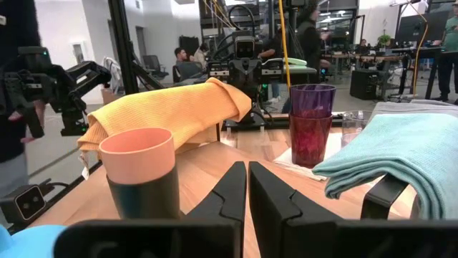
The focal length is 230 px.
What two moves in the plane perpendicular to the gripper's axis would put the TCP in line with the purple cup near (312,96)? You'd move 0.161 m right and 0.042 m down.
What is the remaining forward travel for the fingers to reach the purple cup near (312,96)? Estimated 0.364 m.
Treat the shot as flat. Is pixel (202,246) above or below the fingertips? Pixel (202,246) appears below the fingertips in the shot.
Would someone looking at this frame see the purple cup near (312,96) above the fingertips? Yes.
